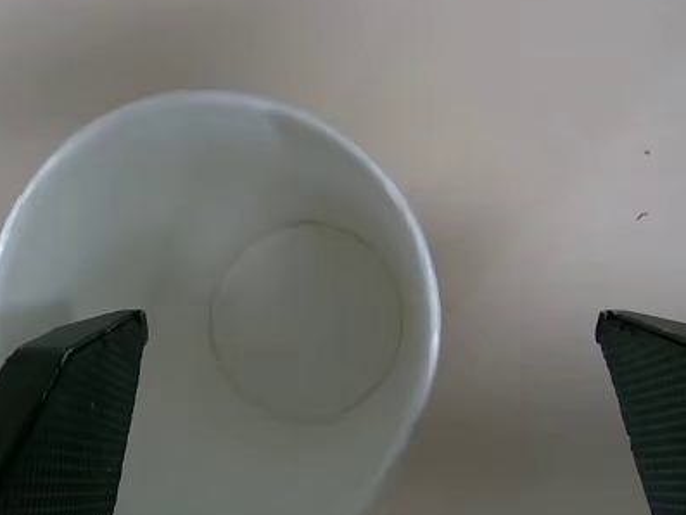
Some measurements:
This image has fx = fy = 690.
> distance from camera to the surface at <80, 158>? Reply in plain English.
The surface at <80, 158> appears at a camera distance of 11cm.
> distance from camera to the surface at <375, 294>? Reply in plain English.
The surface at <375, 294> appears at a camera distance of 18cm.
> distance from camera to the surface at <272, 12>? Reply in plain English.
The surface at <272, 12> appears at a camera distance of 19cm.
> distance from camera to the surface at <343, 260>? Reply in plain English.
The surface at <343, 260> appears at a camera distance of 18cm.
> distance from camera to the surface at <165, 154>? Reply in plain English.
The surface at <165, 154> appears at a camera distance of 12cm.
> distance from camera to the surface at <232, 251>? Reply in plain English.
The surface at <232, 251> appears at a camera distance of 17cm.
